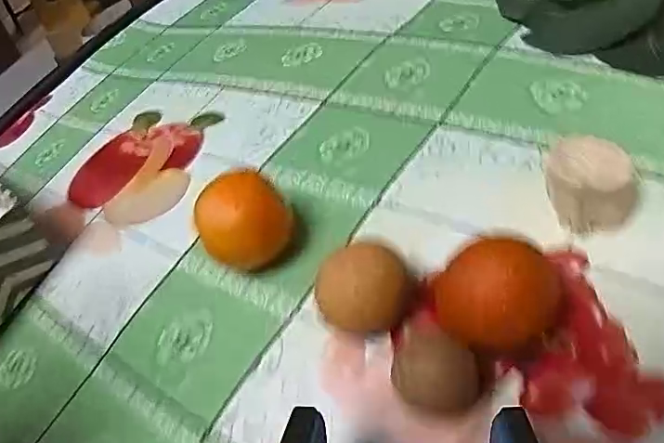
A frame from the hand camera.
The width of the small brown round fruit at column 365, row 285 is 1 inch.
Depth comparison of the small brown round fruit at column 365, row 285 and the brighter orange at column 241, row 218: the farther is the brighter orange.
